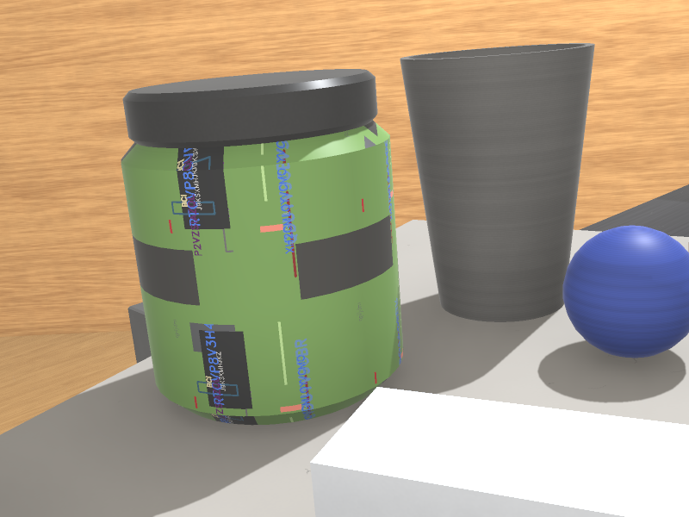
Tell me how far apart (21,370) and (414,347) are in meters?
2.389

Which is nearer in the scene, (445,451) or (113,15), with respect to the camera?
(445,451)

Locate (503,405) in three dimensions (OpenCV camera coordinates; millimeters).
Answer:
(35, 32, 174)

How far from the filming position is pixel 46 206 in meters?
2.589

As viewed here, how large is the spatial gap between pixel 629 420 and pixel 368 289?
0.297 ft

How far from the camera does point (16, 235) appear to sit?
2.626 m

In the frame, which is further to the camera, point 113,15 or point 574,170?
point 113,15

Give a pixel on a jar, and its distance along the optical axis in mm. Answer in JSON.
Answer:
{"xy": [264, 242], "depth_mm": 215}

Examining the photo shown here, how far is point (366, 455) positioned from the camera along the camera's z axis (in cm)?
15.8

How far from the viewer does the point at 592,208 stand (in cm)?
245.3

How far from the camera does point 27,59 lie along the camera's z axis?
2.458 meters

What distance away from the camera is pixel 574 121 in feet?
0.922

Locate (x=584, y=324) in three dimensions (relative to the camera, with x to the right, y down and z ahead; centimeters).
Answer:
(7.6, 2.1, 25.2)

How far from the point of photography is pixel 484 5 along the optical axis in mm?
2311

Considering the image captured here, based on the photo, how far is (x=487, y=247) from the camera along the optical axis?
0.291 m

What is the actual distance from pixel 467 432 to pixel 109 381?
156 mm

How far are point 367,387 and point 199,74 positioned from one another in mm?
2315

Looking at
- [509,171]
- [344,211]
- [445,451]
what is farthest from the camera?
[509,171]
